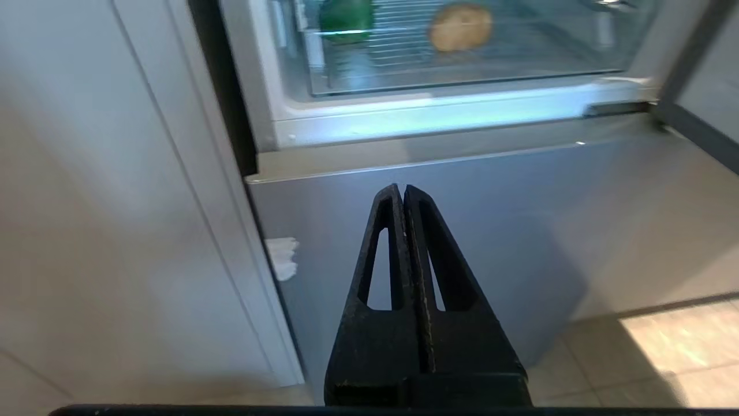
Q1. Could you work out the distance between the fridge drawer at 462,77 and point 637,171?
A1. 0.289 m

Q2. Could you work out the distance between point 491,233 and point 284,344?
A2. 0.574 m

Q3. Could you work out the distance between point 510,296 and point 292,288?
A3. 0.413 m

Q4. Could you work out the distance between point 687,20 and point 459,115?
A4. 0.290 m

Q5. Tell me how far into the scene point 687,20 sits, measured from the camera.
A5. 0.447 m

Q6. Depth comparison between the fridge drawer at 462,77 and point 284,344: which is farther?
A6. Point 284,344

Q7. Find the distance between point 459,115 and the camera.
A7. 0.481 m

